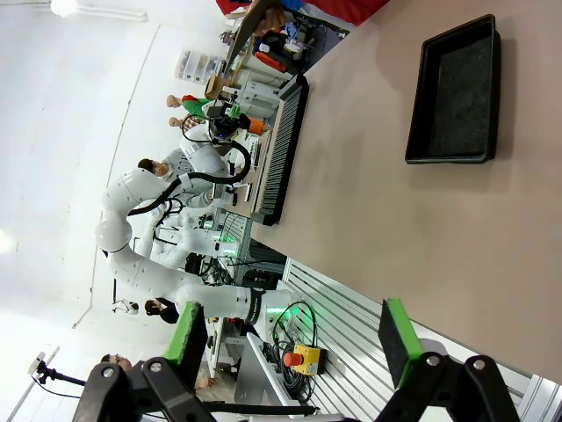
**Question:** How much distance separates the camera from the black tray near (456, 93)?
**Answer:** roughly 33.9 centimetres

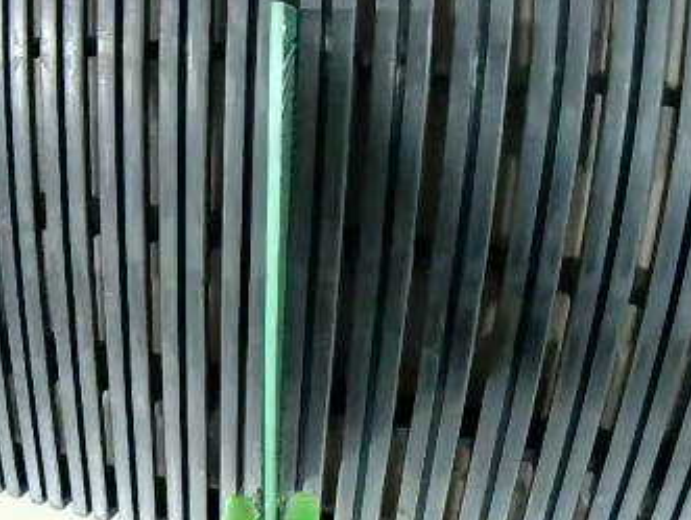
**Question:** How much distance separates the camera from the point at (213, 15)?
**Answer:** roughly 16.2 centimetres

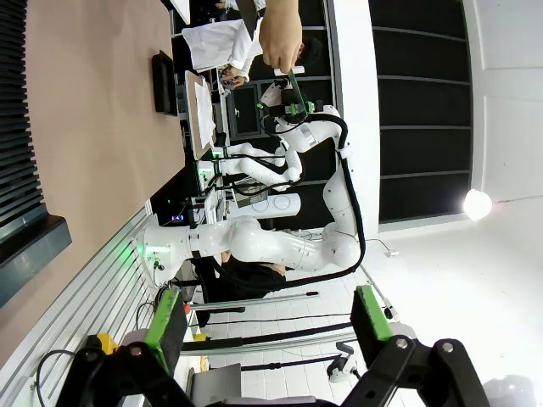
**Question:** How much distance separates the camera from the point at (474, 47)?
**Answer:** roughly 422.9 centimetres

